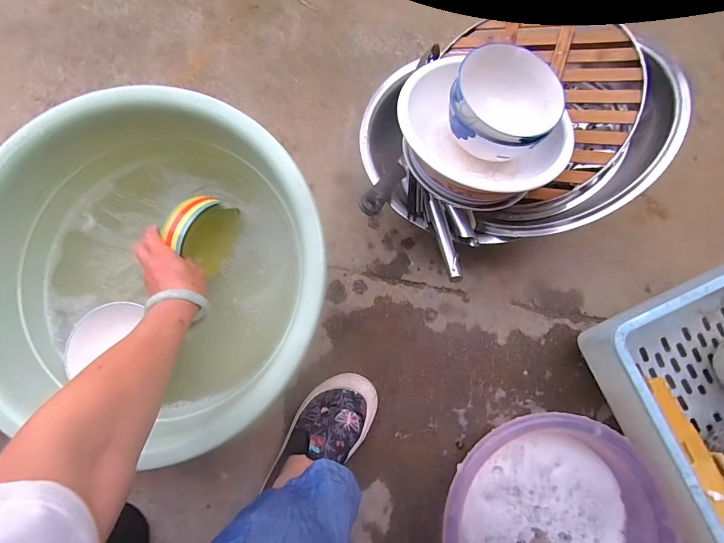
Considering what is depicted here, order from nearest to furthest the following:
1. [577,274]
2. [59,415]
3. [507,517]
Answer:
[59,415], [507,517], [577,274]

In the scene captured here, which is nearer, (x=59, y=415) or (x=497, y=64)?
(x=59, y=415)

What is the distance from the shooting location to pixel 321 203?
2.141ft

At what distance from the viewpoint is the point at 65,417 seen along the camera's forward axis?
0.26 meters

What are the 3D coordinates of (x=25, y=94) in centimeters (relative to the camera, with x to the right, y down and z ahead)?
(-67.4, -35.4, 74.0)

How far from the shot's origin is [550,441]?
53.6 cm

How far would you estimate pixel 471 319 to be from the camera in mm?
605

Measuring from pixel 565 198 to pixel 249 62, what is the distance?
658 mm

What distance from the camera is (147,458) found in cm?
40.4

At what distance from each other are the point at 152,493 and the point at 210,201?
0.47m

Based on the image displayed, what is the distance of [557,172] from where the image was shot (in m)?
0.45

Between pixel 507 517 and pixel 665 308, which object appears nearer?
pixel 665 308

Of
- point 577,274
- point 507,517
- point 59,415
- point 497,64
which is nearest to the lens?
point 59,415

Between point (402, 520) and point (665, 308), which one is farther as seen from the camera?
point (402, 520)

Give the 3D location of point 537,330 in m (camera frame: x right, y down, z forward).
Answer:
(0.285, 0.097, 0.602)

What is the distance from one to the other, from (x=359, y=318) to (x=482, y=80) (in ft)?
1.24

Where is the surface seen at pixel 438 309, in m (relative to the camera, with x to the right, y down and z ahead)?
(0.125, 0.063, 0.605)

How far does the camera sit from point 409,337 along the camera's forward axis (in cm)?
60.0

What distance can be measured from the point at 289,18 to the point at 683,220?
0.87 meters

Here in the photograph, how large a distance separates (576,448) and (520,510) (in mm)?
120

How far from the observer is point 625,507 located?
1.697ft

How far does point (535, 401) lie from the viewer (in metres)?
0.59

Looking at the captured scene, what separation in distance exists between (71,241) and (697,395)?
0.98 metres
